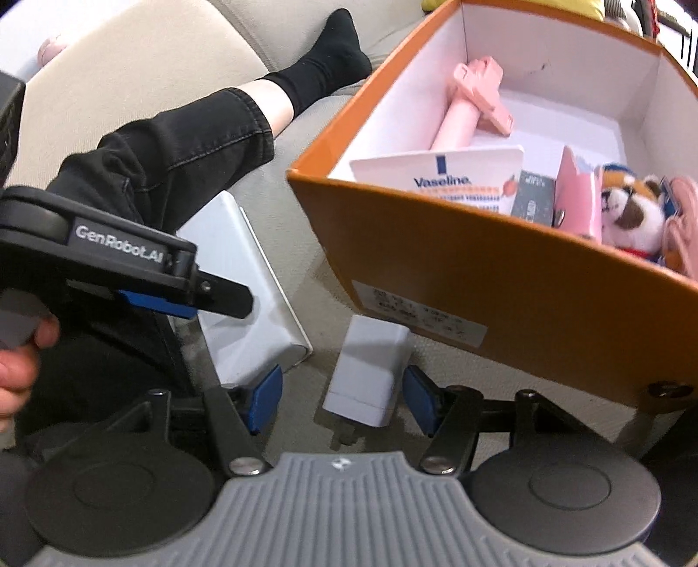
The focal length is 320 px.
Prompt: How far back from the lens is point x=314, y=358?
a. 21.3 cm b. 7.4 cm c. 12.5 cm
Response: a. 21.3 cm

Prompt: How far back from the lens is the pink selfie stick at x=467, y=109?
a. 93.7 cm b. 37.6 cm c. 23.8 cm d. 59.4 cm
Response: c. 23.8 cm

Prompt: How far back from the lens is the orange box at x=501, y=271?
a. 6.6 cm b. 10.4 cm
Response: b. 10.4 cm

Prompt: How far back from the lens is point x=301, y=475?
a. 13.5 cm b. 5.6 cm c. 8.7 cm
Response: b. 5.6 cm

